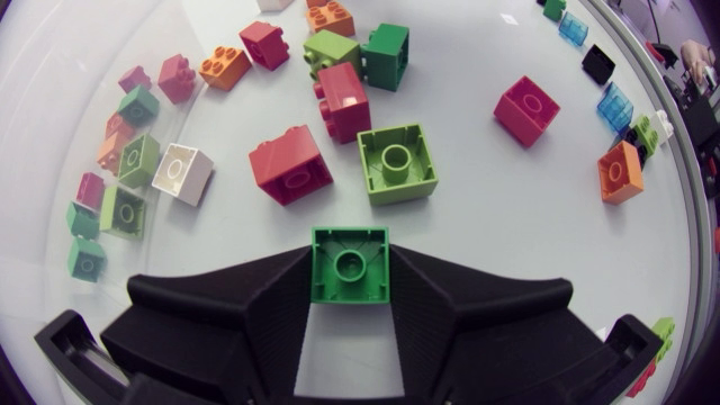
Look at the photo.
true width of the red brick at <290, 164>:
1.2 inches
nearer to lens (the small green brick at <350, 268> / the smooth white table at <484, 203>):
the small green brick
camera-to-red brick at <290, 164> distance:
4.3 inches
